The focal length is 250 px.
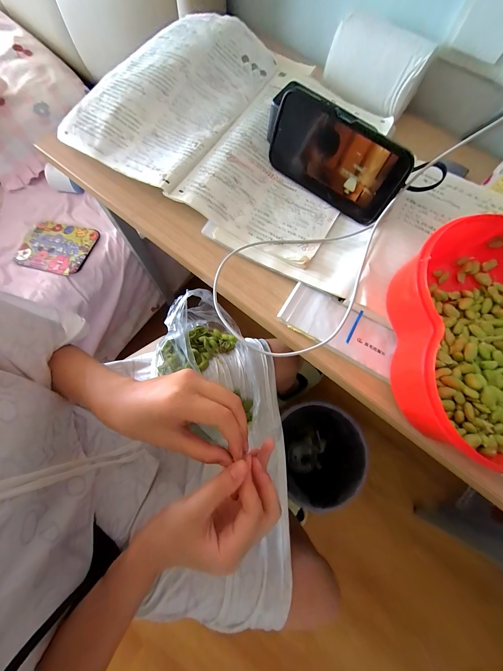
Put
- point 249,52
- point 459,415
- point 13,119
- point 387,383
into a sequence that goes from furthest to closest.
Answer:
point 13,119
point 249,52
point 387,383
point 459,415

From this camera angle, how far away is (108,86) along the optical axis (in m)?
0.342

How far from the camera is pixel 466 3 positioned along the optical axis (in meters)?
0.307

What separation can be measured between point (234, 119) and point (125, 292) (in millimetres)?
512

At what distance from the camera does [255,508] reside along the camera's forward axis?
0.211 metres

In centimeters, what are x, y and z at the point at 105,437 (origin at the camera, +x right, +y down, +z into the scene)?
(-21.9, 15.3, 37.1)

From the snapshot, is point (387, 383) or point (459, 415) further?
point (387, 383)

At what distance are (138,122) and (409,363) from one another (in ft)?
1.495

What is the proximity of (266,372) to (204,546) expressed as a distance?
309 millimetres

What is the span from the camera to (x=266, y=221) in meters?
0.318

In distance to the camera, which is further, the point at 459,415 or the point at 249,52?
the point at 249,52

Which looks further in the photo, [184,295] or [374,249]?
[184,295]

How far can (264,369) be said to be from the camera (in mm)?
482

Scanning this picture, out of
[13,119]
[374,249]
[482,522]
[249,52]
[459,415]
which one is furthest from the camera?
[482,522]

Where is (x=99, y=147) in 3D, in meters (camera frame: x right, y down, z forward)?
(-0.202, -0.250, 0.327)

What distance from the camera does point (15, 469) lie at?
8.65 inches

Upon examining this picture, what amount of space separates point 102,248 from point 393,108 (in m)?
0.630

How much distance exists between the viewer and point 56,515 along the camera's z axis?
0.847 feet

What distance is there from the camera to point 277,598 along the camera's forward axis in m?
0.371

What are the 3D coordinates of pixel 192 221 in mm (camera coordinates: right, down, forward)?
(-76, -147, 318)

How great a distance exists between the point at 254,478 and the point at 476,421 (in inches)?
8.10

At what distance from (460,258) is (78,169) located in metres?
0.503

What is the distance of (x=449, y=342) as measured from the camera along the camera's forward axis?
243mm
